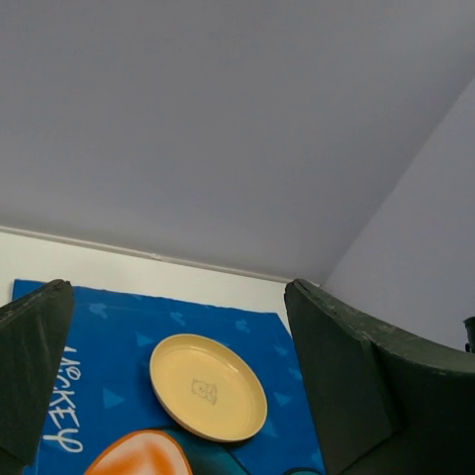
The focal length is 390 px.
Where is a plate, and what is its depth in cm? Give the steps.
Pixel: (204, 385)
Opposite edges: (160, 341), (253, 434)
Size in pixels = √((253 − 160)² + (434 − 341)²) = 132 px
True size ≈ 19.7 cm
Depth = focal length × true size / size in pixels = 390 × 19.7 / 132 = 58.2 cm
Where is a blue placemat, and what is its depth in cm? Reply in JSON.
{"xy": [105, 401], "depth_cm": 51.8}
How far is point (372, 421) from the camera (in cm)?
8.1
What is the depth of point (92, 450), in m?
0.455
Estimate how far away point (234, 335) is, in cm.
76.4
